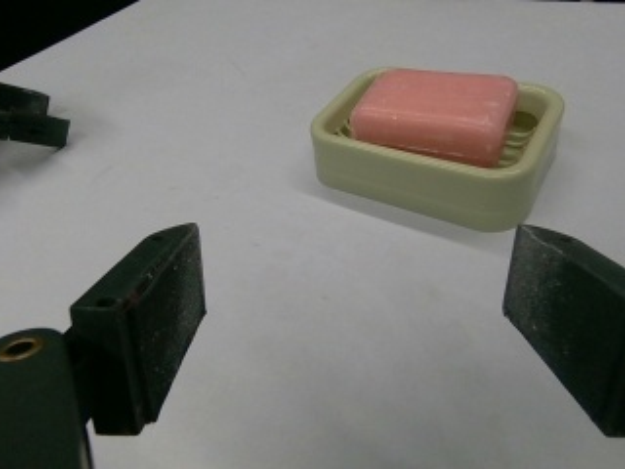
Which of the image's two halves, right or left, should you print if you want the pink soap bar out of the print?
Left
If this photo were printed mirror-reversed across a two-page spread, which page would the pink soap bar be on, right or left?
Left
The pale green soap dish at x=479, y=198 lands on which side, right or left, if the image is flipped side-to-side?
Left
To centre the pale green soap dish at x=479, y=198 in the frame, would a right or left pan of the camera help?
Right
